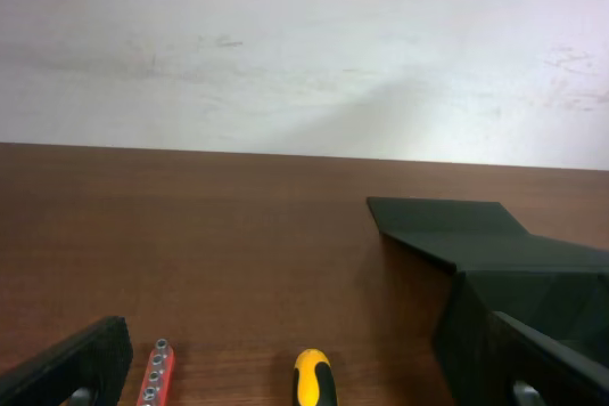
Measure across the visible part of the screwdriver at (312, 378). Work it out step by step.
Physical size: about 2.5 cm
Opposite edges: (295, 378), (332, 378)
Size in the image = 332 - 295 = 37 px
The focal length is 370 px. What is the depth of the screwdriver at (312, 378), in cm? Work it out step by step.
Depth = focal length * physical size / size in the image = 370 * 2.5 / 37 = 25.0 cm
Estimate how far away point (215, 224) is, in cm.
43.8
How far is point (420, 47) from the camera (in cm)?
56.9
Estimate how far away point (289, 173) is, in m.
0.571
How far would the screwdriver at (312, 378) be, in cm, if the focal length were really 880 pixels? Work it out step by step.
Depth = focal length * physical size / size in the image = 880 * 2.5 / 37 = 59.5 cm
